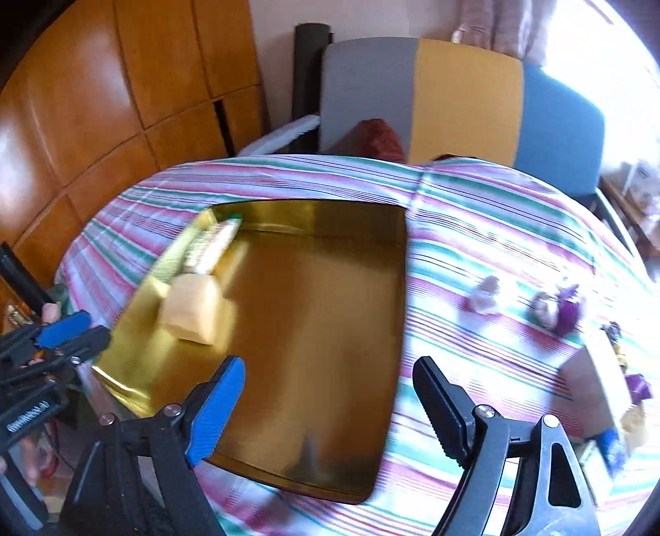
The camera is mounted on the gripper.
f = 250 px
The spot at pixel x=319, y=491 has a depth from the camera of 5.5 in.
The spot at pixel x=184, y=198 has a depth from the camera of 18.7 in.
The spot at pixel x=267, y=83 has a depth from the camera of 41.5 in.
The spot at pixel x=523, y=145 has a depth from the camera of 21.8 in.
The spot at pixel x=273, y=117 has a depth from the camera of 47.6 in.
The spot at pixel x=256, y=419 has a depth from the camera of 7.3 in.
